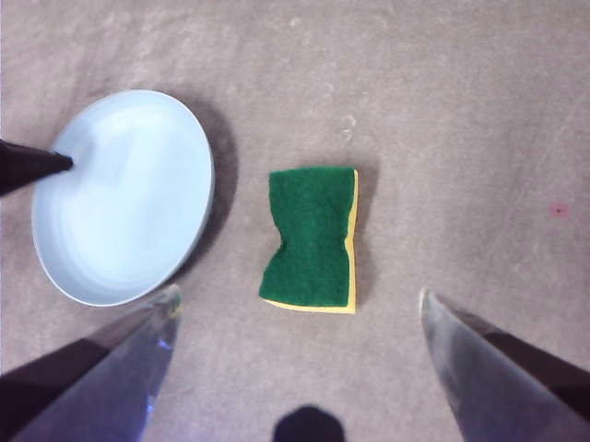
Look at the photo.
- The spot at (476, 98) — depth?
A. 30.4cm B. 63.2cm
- A
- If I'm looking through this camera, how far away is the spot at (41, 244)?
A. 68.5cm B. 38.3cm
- B
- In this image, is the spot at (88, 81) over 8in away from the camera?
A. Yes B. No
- A
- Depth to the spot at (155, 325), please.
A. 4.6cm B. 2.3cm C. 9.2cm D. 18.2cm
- C
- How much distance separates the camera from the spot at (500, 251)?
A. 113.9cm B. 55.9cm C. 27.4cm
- C
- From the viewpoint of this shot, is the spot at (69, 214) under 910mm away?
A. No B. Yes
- B
